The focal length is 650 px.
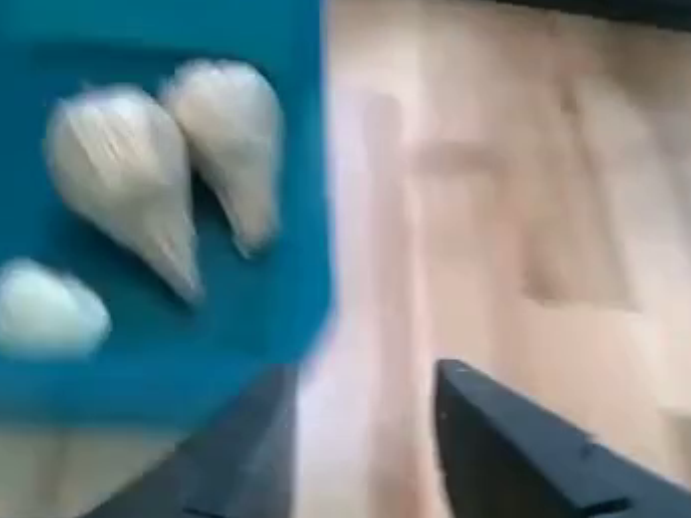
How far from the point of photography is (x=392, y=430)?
201 mm

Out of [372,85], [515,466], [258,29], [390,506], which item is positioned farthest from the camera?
[372,85]

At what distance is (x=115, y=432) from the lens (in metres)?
0.18

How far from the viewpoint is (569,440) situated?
0.247 feet

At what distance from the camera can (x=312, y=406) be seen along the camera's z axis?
0.657 feet

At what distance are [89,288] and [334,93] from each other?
0.13 m

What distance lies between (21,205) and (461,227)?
0.16m

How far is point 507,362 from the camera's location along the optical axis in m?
0.22

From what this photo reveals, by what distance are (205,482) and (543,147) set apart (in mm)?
254

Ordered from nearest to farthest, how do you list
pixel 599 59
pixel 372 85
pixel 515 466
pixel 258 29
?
1. pixel 515 466
2. pixel 258 29
3. pixel 372 85
4. pixel 599 59

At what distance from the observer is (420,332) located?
223 millimetres

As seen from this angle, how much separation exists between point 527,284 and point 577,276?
22 millimetres

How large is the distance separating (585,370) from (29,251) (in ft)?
0.63

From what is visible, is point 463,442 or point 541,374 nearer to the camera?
point 463,442

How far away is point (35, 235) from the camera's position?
0.21 metres

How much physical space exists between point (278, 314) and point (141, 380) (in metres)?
0.08

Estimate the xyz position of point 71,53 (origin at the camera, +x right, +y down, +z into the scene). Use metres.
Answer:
(-0.111, -0.083, 0.261)

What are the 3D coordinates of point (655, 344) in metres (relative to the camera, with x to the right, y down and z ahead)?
(0.111, 0.031, 0.239)

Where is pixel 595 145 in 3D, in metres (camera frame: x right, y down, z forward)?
(0.110, -0.050, 0.293)

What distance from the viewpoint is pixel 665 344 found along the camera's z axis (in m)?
0.24

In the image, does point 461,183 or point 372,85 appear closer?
point 461,183

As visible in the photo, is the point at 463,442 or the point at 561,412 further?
the point at 561,412

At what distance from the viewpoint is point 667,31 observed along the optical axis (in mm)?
356
